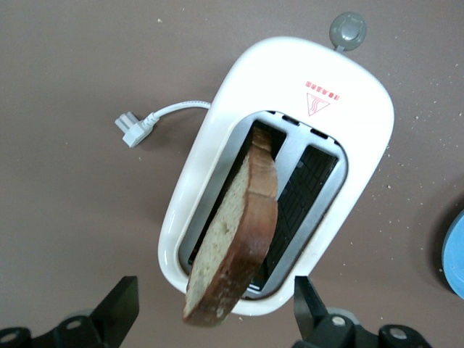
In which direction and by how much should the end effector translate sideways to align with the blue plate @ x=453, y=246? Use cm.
30.7 centimeters right
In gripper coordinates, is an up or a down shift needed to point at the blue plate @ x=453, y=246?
down
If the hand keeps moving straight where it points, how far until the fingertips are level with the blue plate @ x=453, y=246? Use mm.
210 millimeters
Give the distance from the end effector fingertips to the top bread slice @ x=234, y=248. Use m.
0.042 meters
